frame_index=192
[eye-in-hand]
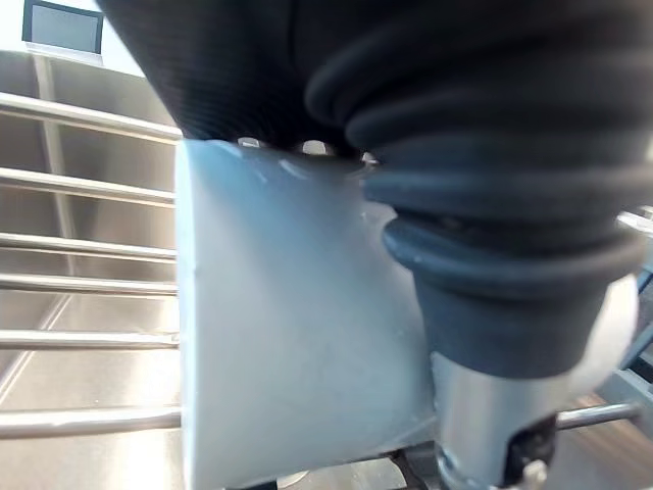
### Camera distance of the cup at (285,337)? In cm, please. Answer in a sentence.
I'd estimate 6.9 centimeters.

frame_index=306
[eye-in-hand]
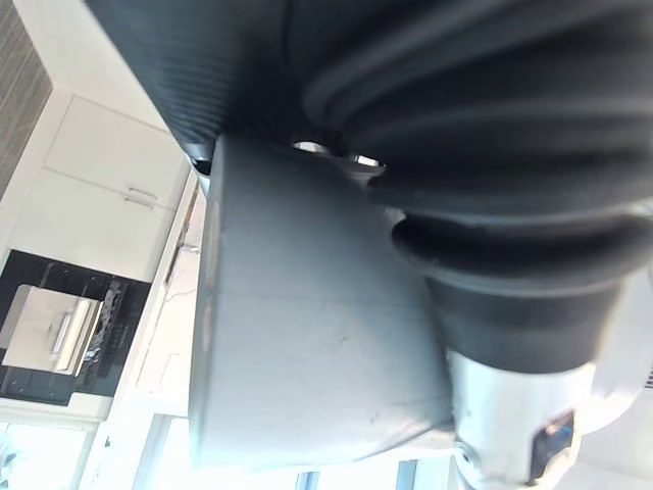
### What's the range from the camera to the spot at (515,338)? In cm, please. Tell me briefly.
Looks like 6.1 centimeters.

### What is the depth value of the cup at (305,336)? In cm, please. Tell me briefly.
Close to 6.7 centimeters.

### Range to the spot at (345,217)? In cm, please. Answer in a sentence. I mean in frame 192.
It's roughly 7.8 centimeters from the lens.

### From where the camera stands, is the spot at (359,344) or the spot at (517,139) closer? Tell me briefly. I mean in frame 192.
the spot at (517,139)

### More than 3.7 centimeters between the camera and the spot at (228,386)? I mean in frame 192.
Yes

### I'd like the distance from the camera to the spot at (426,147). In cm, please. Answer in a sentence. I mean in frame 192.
The camera is 5.5 centimeters from the spot at (426,147).

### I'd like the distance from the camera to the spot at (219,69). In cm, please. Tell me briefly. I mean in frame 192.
6.3 centimeters, roughly.

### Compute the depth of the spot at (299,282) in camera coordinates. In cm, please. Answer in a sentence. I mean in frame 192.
The depth is 7.2 centimeters.

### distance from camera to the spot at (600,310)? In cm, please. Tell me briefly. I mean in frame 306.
5.8 centimeters from the camera.

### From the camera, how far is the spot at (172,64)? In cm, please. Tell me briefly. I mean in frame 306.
6.2 centimeters.

